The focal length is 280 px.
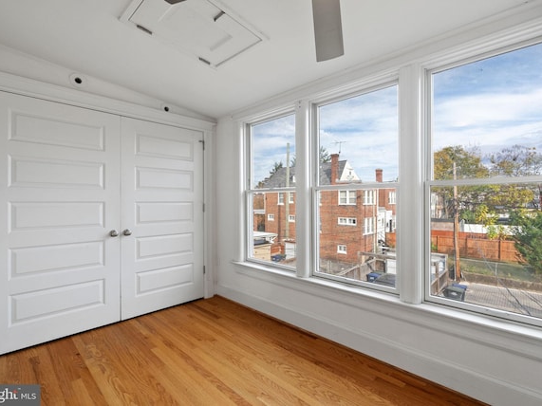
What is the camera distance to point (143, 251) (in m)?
3.12

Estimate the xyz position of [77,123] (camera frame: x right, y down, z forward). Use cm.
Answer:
(-180, -74, 267)

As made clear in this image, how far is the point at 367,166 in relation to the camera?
7.74 feet

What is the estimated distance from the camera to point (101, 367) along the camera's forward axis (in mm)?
2154

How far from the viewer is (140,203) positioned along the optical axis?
307cm

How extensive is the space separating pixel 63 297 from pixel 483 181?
3518 mm

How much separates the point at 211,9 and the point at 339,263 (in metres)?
2.19

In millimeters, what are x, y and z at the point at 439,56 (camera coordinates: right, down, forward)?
(1158, -1005, 1899)

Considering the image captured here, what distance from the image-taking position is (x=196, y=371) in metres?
2.10

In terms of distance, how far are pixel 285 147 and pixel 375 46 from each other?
4.28 ft

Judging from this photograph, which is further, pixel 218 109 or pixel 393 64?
pixel 218 109

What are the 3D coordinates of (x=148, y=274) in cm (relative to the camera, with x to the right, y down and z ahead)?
(-135, 79, 315)

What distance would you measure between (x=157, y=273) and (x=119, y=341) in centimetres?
80

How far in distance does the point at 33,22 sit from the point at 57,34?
144 millimetres

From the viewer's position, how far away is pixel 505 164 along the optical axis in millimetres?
1735

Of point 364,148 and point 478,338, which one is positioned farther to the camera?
point 364,148

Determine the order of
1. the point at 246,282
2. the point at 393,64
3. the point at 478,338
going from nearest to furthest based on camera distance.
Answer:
the point at 478,338
the point at 393,64
the point at 246,282

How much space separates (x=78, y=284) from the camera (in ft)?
8.85

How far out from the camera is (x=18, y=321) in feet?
7.92

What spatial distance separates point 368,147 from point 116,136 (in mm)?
2464

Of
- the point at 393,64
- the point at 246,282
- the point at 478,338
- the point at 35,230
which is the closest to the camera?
the point at 478,338

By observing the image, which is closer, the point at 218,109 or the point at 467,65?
the point at 467,65

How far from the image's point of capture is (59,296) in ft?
8.53
